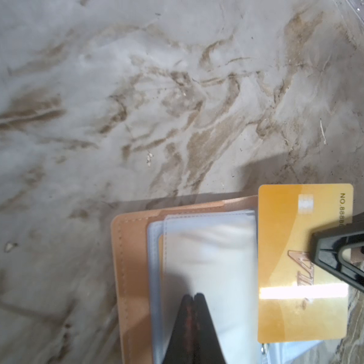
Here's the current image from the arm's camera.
the gold credit card at (299, 283) depth (inches): 4.3
depth to the surface at (312, 119) (inches): 6.2
the surface at (70, 136) depth estimate (inches): 3.6
viewer distance to the surface at (118, 196) (inches): 3.8
the surface at (158, 123) camera range (inches): 4.2
range the surface at (302, 44) to the gold credit card at (299, 283) (inches): 6.4
camera proximity the surface at (302, 44) vs the surface at (125, 252): surface at (125, 252)
Euclidean distance the surface at (125, 252) to the surface at (118, 196) (inches): 1.0
